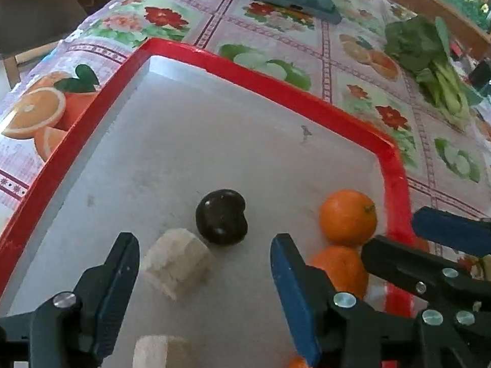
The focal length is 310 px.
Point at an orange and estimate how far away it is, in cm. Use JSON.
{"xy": [347, 215], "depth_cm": 15.6}
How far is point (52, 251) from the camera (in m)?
0.134
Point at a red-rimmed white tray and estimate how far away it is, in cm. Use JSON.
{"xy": [184, 124], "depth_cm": 19.7}
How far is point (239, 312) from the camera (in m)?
0.139
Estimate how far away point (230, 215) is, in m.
0.145
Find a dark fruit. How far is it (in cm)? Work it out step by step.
Location: (221, 213)
Opposite edges: (218, 189), (224, 245)
Apparent size = √((224 − 218)² + (245 − 189)²) = 56 px
Physical size ≈ 2.7 cm
Distance from the camera = focal length × physical size / apparent size = 310 × 2.7 / 56 = 14.9 cm
